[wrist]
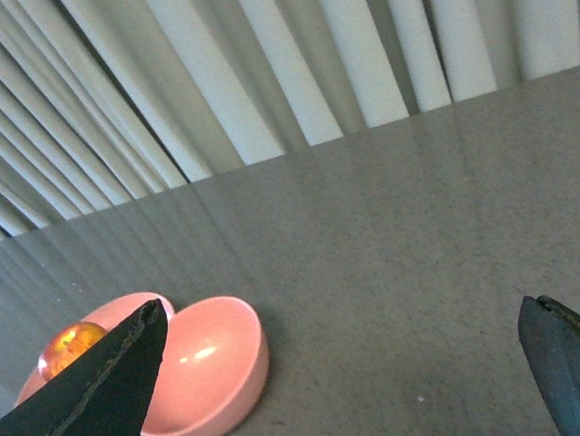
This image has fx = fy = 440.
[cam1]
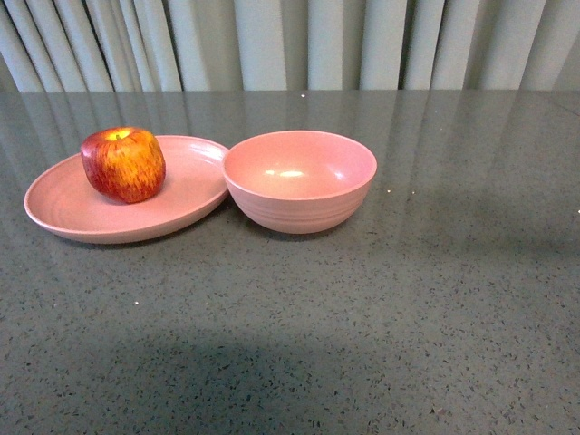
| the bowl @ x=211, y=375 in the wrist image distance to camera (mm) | 405 |
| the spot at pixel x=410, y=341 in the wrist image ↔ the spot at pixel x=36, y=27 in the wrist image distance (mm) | 668 |
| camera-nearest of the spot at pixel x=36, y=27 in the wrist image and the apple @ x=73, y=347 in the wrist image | apple @ x=73, y=347 in the wrist image |
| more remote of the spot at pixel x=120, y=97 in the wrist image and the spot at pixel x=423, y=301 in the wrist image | spot at pixel x=120, y=97 in the wrist image |
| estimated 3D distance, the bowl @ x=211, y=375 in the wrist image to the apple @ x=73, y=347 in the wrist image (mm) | 159 |
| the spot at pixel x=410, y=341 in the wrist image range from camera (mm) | 355 |
